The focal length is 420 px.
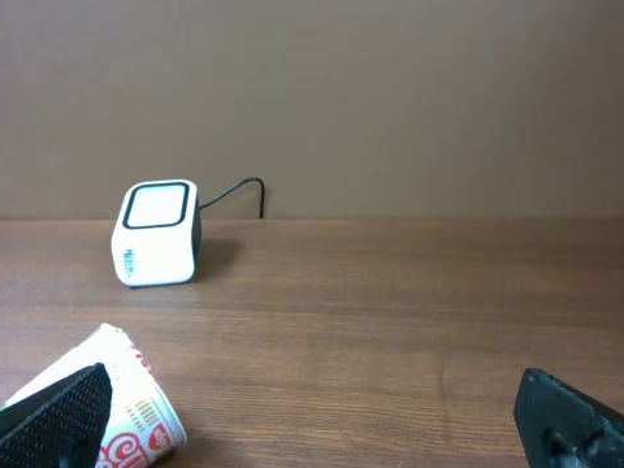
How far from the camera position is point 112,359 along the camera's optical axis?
0.821 feet

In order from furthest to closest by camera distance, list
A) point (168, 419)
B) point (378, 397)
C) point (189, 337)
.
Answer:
point (189, 337)
point (378, 397)
point (168, 419)

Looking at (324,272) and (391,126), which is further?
(391,126)

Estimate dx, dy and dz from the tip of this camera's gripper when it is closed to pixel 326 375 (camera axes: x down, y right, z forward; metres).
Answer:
(0.082, 0.012, 0.255)

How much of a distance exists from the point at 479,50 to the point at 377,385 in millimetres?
428

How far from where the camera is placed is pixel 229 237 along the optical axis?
59.9 centimetres

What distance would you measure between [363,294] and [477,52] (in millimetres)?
338

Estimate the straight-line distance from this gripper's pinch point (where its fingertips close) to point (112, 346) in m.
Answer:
0.204

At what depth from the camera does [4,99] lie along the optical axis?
1.999 feet

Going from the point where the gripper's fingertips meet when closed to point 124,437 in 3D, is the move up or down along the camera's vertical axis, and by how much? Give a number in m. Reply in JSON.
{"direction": "down", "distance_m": 0.080}

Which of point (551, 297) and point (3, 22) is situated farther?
point (3, 22)

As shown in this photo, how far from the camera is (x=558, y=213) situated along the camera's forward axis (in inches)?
24.03

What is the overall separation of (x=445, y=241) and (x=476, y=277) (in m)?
0.093

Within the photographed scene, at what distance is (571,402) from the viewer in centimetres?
7.6

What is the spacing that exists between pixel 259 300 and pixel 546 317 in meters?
0.287

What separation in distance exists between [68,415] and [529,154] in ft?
2.040

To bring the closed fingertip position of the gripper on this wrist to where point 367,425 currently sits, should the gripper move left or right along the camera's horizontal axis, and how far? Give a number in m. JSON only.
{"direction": "right", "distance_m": 0.040}

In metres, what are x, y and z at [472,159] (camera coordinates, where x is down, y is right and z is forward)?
(-0.104, 0.224, 0.587)

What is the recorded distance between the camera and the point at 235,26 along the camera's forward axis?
0.537 metres

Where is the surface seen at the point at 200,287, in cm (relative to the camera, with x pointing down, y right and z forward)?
(6.1, -12.6, 48.0)

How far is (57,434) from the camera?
3.02 inches

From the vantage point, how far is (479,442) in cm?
28.6

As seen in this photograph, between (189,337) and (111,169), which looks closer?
(189,337)

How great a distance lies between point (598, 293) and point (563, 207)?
20.7 centimetres

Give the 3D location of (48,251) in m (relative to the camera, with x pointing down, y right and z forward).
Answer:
(0.024, -0.364, 0.581)

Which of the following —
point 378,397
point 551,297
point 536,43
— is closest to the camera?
point 378,397

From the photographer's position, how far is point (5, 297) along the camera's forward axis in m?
0.478
